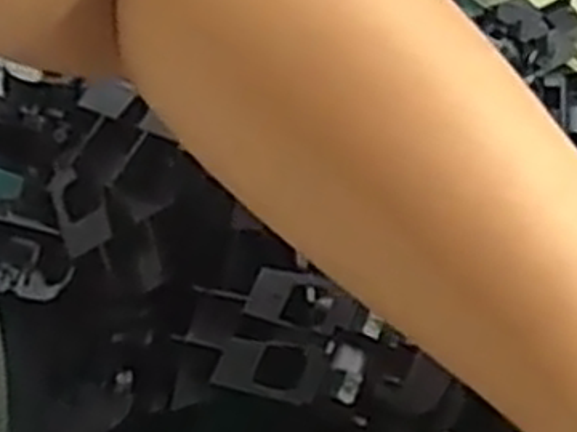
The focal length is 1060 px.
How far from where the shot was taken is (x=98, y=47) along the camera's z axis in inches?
12.13

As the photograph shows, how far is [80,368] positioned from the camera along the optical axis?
415 millimetres

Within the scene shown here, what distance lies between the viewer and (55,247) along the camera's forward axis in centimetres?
42.2

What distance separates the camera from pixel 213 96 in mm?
264

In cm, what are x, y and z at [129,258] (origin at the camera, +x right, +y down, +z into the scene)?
(-5.6, 1.5, 41.3)

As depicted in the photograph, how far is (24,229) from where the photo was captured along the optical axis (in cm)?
42.2

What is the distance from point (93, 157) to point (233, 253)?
0.219ft

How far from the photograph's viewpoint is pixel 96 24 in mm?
304

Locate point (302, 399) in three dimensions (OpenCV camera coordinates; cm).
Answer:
(0.6, 5.9, 35.8)

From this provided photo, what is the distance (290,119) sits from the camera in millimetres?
249

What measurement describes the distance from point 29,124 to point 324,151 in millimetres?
245

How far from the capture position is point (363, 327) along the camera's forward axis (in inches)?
14.50

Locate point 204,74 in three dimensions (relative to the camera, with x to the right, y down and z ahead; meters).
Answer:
(-0.019, -0.034, 0.263)

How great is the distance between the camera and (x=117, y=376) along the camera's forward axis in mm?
407
